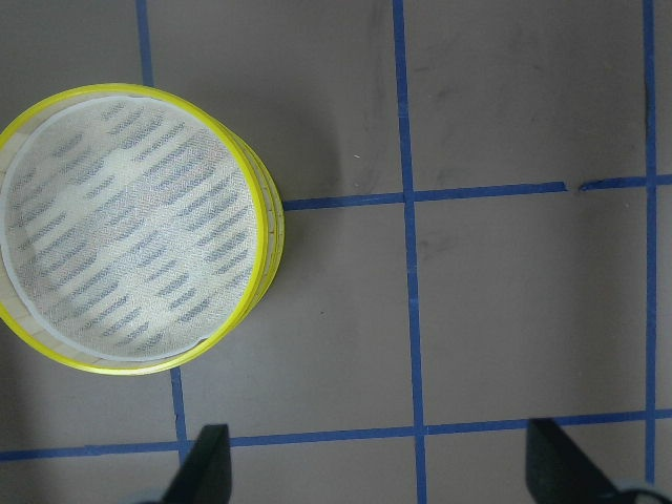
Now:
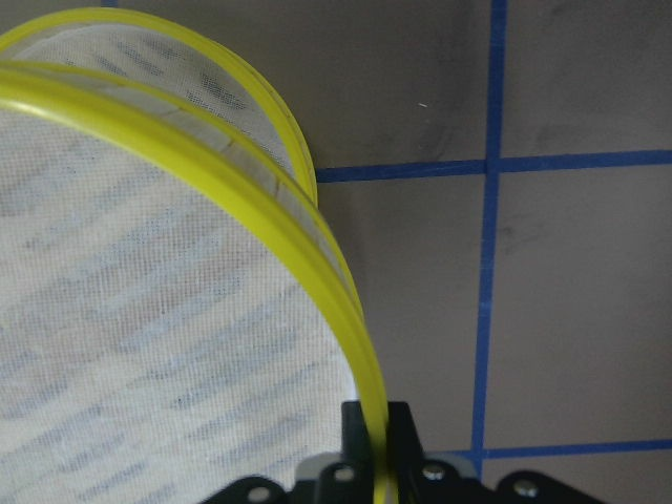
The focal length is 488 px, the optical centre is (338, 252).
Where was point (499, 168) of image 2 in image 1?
[413, 198]
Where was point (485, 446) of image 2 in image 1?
[425, 423]
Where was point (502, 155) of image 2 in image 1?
[415, 189]
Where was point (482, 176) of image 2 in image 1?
[402, 204]
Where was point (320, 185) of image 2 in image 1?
[286, 212]
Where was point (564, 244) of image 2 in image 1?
[466, 252]
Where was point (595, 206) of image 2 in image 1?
[485, 224]
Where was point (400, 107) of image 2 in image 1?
[342, 158]
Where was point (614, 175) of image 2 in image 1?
[495, 202]
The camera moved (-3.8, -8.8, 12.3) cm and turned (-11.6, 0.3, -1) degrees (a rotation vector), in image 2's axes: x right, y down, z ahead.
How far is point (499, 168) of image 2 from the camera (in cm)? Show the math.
Match in image 1: (413, 198)
Lens distortion: small
Corrected for the turn = (413, 198) rotated by (11.6, -0.3, 1) degrees = (415, 96)
Shift in x = 415 - 499 = -84 px
Pixels from centre = 415 - 338 = 77 px
Depth = (focal length * move right - pixels from centre * move ahead) / shift = (488 * (-3.8) - 77 * 12.3) / (-84) = (-1854.4 - 947.1) / (-84) = -2801.5 / (-84) = 33.4 cm
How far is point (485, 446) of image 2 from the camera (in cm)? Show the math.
Match in image 1: (425, 423)
Lens distortion: small
Corrected for the turn = (425, 423) rotated by (11.6, -0.3, 1) degrees = (416, 319)
Shift in y = 319 - 446 = -127 px
Pixels from centre = 319 - 252 = 67 px
Depth = (focal length * move down - pixels from centre * move ahead) / shift = (488 * (-8.8) - 67 * 12.3) / (-127) = (-4294.4 - 824.1) / (-127) = -5118.5 / (-127) = 40.3 cm
